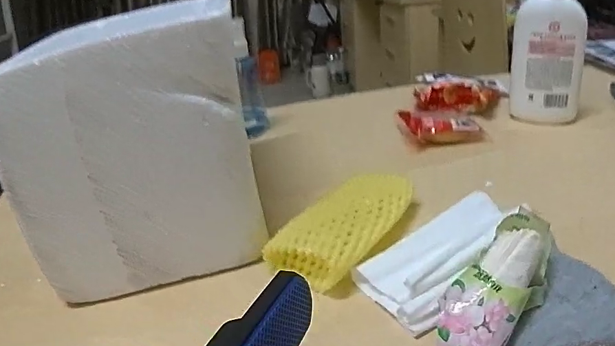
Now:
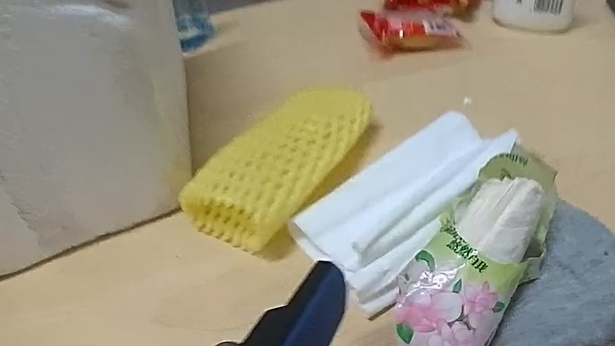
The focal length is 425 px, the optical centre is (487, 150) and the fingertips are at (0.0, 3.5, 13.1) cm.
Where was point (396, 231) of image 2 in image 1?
[436, 274]
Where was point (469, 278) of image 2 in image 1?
[489, 296]
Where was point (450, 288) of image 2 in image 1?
[476, 303]
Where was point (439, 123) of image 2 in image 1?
[467, 200]
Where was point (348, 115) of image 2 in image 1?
[396, 194]
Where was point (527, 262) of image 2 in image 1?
[532, 289]
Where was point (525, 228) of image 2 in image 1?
[528, 262]
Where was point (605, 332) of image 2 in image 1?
[592, 338]
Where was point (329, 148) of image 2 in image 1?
[383, 217]
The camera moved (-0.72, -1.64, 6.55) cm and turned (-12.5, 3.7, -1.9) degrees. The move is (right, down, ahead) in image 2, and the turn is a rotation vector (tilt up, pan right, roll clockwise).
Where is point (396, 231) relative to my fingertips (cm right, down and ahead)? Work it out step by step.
Match in image 1: (436, 274)
Lens distortion: small
With the camera's turn undone = (436, 274) rotated by (12.5, -3.7, 1.9) degrees = (408, 177)
Parallax in y = 177 - 231 = -54 px
Pixels from centre = 177 - 150 = 27 px
Depth = (focal length * move down - pixels from centre * move ahead) / parallax = (425 * (-1.64) - 27 * 6.55) / (-54) = (-697 - 176.85) / (-54) = -873.85 / (-54) = 16.2 cm
Right of the camera ~ -3.6 cm
Down from the camera ~ 3.2 cm
From the fingertips = (right, down, depth) - fingertips = (-3.6, 3.2, 16.2) - (0.0, 3.5, 13.1) = (-3.6, -0.3, 3.1) cm
If I closed now, would that point be between the fingertips? no
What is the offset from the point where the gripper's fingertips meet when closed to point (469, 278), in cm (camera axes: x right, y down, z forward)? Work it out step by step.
Match in image 1: (489, 296)
Lens distortion: small
With the camera's turn undone = (489, 296) rotated by (12.5, -3.7, 1.9) degrees = (459, 198)
Parallax in y = 198 - 278 = -80 px
Pixels from centre = 198 - 150 = 48 px
Depth = (focal length * move down - pixels from centre * move ahead) / parallax = (425 * (-1.64) - 48 * 6.55) / (-80) = (-697 - 314.4) / (-80) = -1011.4 / (-80) = 12.6 cm
Right of the camera = (x - centre x) * depth / focal length = (469 - 487) * 12.6 / 425 = -0.5 cm
Down from the camera = (y - centre y) * depth / focal length = (278 - 150) * 12.6 / 425 = 3.8 cm
From the fingertips = (right, down, depth) - fingertips = (-0.5, 3.8, 12.6) - (0.0, 3.5, 13.1) = (-0.5, 0.3, -0.5) cm
If I closed now, would that point be between the fingertips? yes
